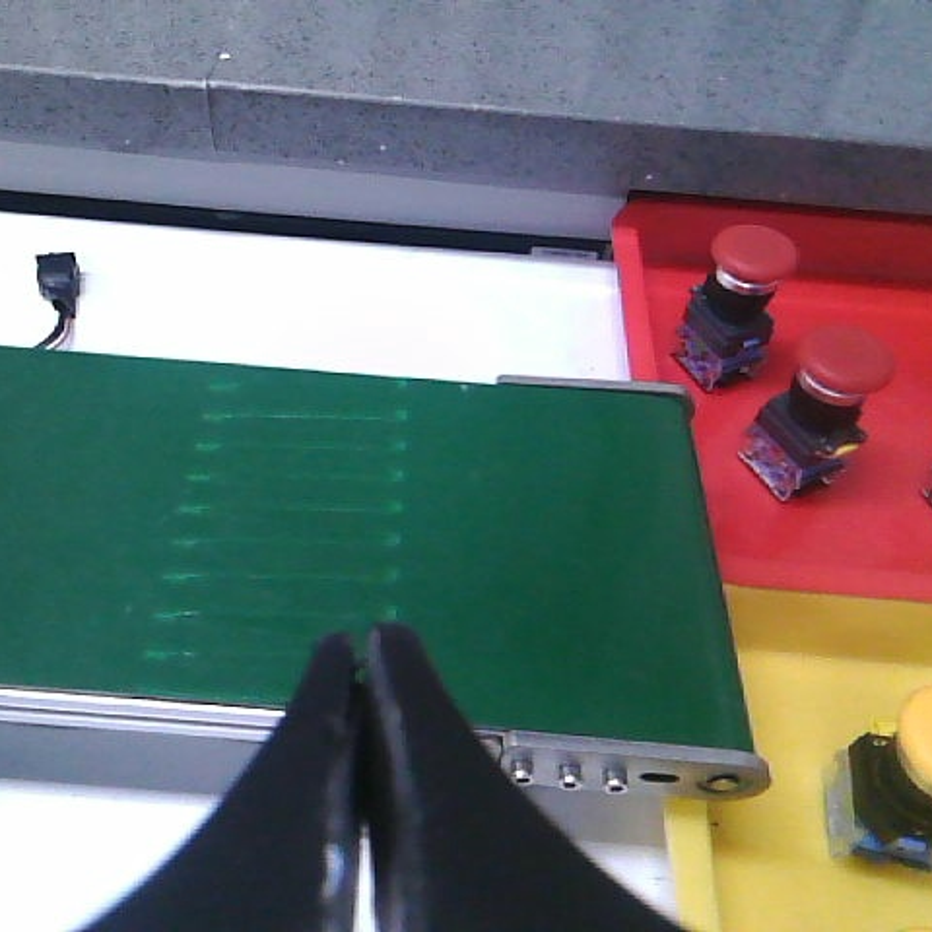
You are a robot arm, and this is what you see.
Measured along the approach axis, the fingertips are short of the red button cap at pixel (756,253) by 0.337 meters.
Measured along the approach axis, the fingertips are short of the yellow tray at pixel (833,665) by 0.231 meters.
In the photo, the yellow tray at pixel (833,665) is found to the right of the gripper.
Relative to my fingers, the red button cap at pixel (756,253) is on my right.
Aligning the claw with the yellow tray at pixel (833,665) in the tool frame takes 0.184 meters right and 0.145 meters down.
